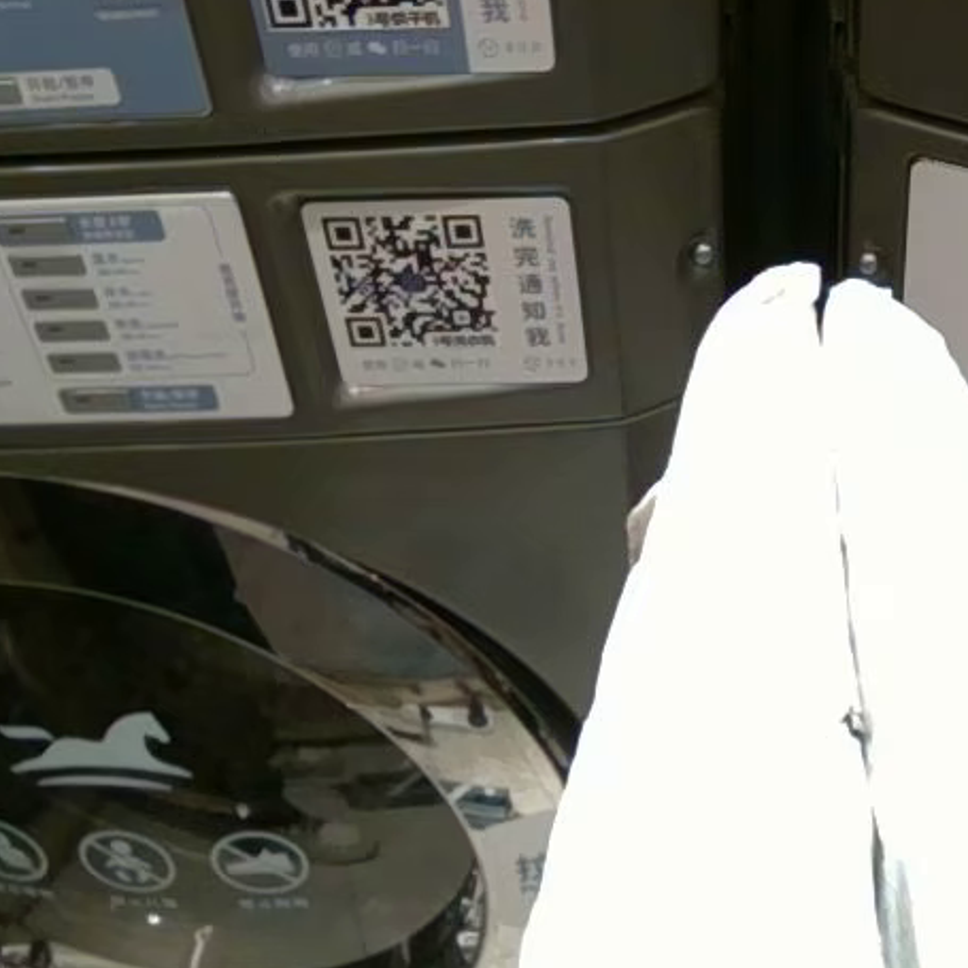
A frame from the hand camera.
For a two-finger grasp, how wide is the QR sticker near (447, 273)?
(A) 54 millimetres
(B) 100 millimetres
B
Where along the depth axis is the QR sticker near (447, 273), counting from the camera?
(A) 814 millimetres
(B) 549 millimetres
B
